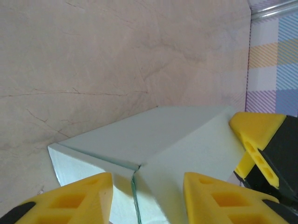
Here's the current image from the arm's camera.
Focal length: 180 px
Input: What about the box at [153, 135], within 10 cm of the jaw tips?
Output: yes
